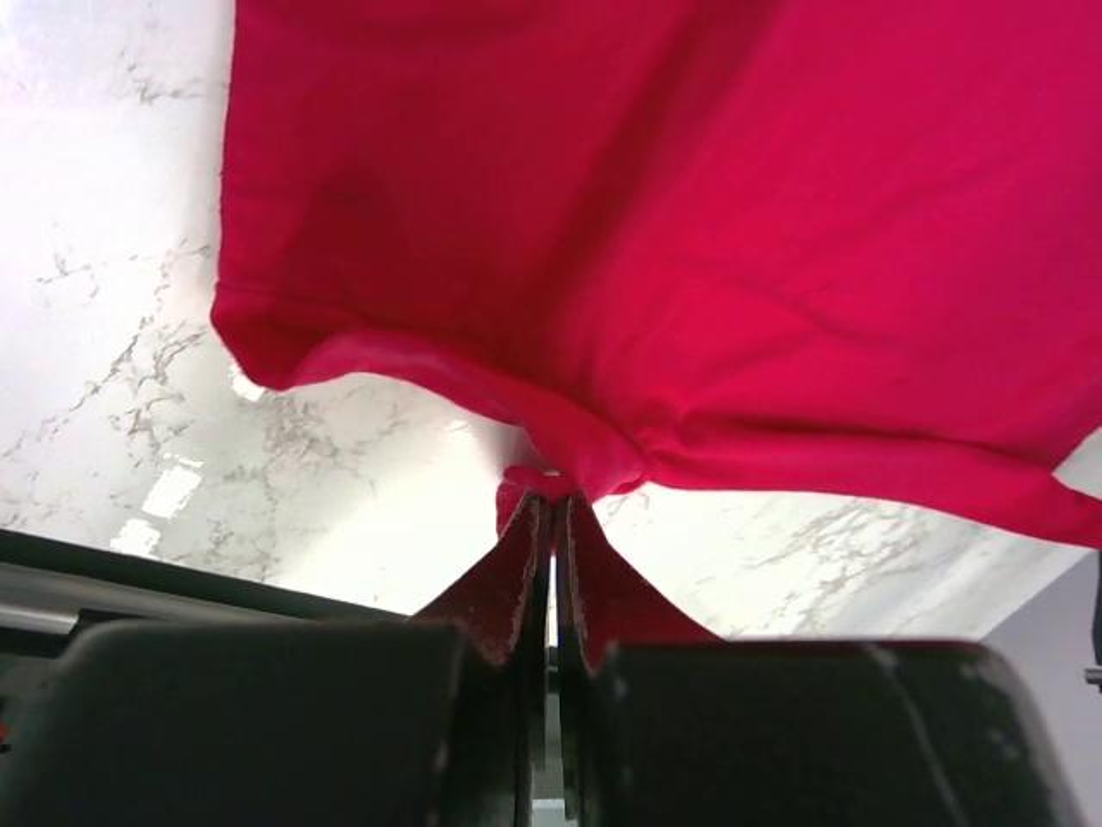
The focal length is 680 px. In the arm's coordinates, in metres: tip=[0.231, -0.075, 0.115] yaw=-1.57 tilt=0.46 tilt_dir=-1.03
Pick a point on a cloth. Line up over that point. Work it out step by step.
Cloth: at (689, 224)
Going straight down, the gripper lands at: (431, 298)
Offset right in the picture ~ 0.095 m
Offset up in the picture ~ 0.013 m
Picture right, in the arm's axes = (cos(yaw), sin(yaw)) = (cos(-1.57), sin(-1.57)) = (0.001, -1.000)
Picture up, in the arm's axes = (-sin(yaw), cos(yaw)) = (1.000, 0.001)
Move = offset right * picture right + offset up * picture up = 0.095 * (0.001, -1.000) + 0.013 * (1.000, 0.001) = (0.013, -0.095) m
Target = tip + move = (0.231, -0.075) + (0.013, -0.095) = (0.244, -0.170) m
Distance to move = sqrt(0.013**2 + (-0.095)**2) = 0.096 m
Lined up before moving (within 0.02 m)? 0.096 >= 0.02, so no
